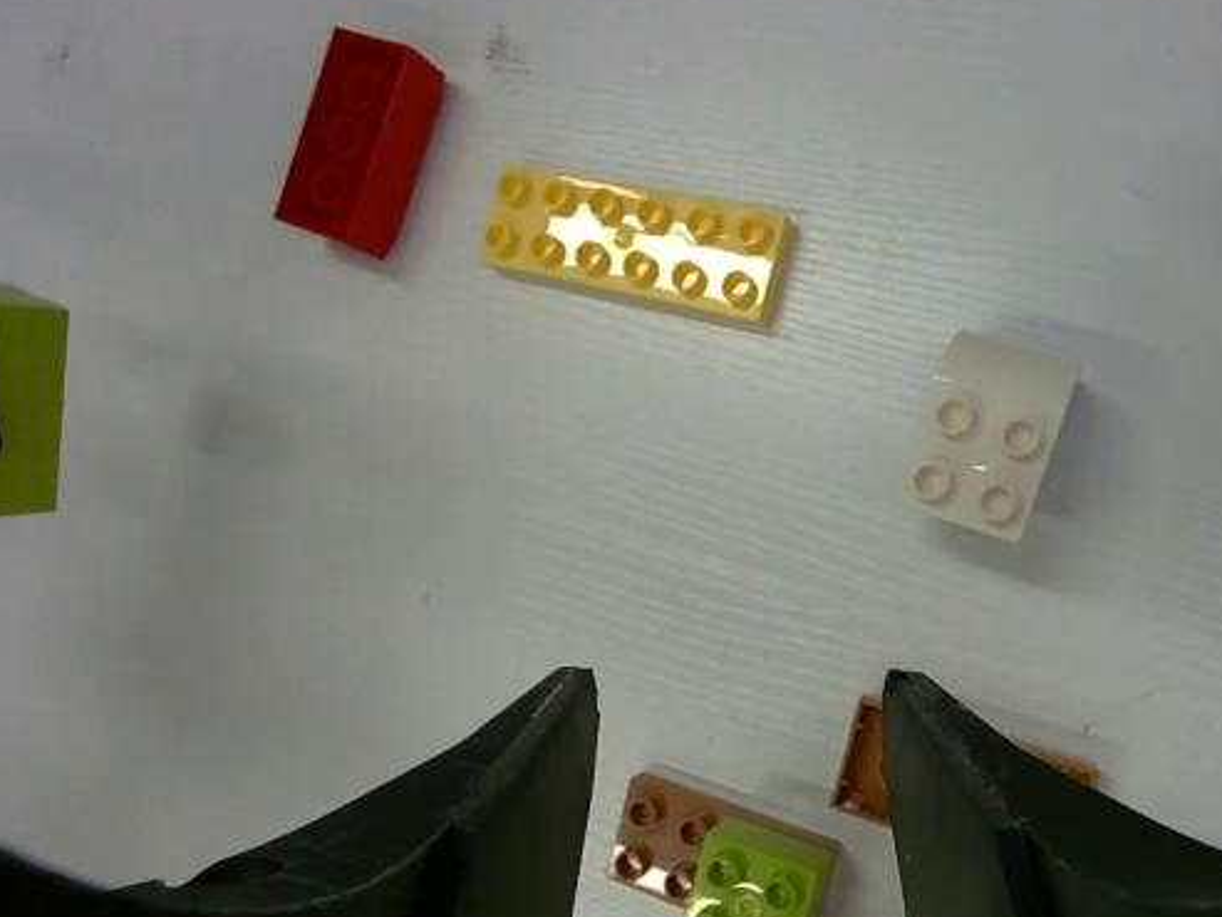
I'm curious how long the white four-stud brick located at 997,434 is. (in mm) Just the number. 46
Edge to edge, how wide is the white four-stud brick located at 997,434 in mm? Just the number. 31
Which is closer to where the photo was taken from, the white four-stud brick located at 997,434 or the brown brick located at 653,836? white four-stud brick
